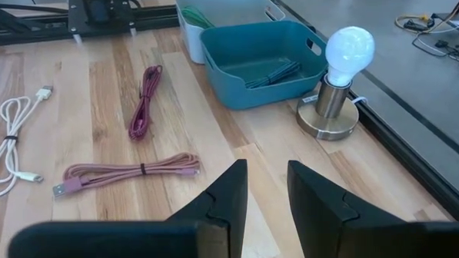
Q1. To tow the white bulb closer to the centre of the photo, which side of it should the rope be tied to, right or left?
A1. Left.

Q2. If this image were rotated 180 degrees, which side of the gripper would the white bulb be on, right or left?
A2. Left.

